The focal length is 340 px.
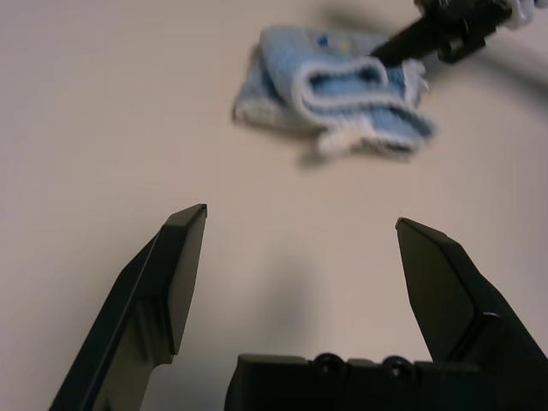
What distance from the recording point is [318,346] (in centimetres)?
19.8

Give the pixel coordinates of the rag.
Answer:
(334, 93)
